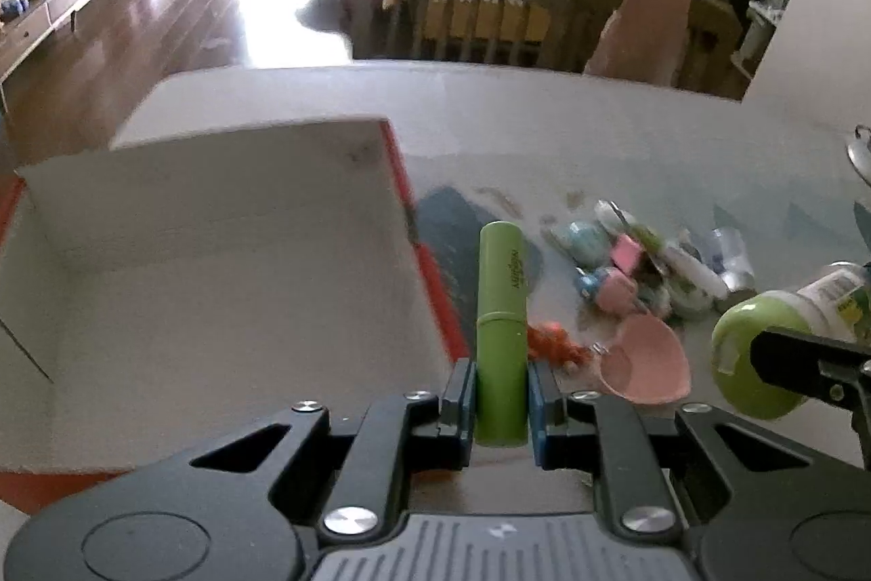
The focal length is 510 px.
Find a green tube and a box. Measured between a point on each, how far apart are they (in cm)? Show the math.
Green tube: pixel (501, 327), depth ≈ 15.9 cm
Box: pixel (188, 273), depth ≈ 33.1 cm
Gap across the image ≈ 23.6 cm
Depth gap = 33.1 - 15.9 = 17.2 cm
Straight-line distance = sqrt(gap across the image^2 + depth gap^2) = sqrt(23.6^2 + 17.2^2) = 29.2 cm
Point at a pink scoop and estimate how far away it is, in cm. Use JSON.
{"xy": [645, 361], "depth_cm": 35.3}
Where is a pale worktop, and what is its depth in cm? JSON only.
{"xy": [574, 124], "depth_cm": 56.3}
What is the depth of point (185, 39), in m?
2.020
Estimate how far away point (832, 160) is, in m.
0.675
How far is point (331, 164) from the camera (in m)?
0.333
